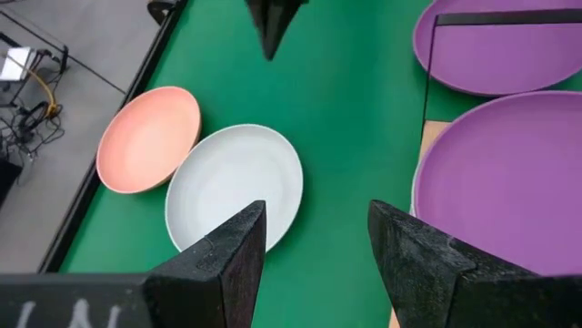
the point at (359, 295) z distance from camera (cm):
30.4
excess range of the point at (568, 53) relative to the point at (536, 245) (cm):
10.0
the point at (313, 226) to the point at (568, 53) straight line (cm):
35.2
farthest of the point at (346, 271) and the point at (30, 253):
point at (30, 253)
